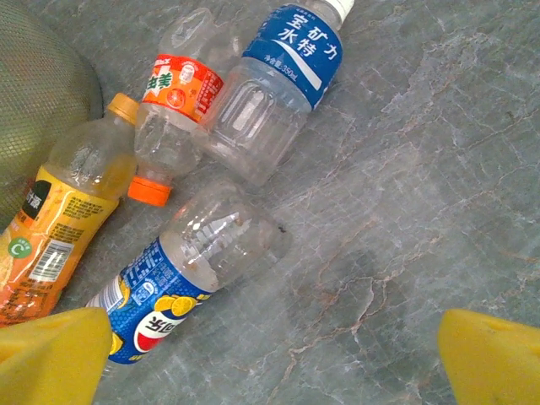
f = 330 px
<question>If the camera were level and pointing due south, would the blue-labelled bottle at (181, 273) be toward the west or east?</question>
<answer>east</answer>
<question>If the orange bottle at (63, 223) tows the blue label at (291, 48) behind it, which way is the pair heading in the image, left or right?</question>
<answer>left</answer>
<question>To tow the red label at (173, 105) toward the nearer side edge of the picture, do you pull it left?</question>
<answer>yes</answer>
<question>Explaining to a person looking back at the camera: is the blue label at (291, 48) on their left or right relative to the orange bottle at (63, 223)?</question>
<answer>left</answer>
<question>Suppose you tipped the photo onto its side so its top edge faced right. Which of the orange bottle at (63, 223) or the red label at (173, 105) would sit nearer the left edge?</question>
<answer>the orange bottle</answer>
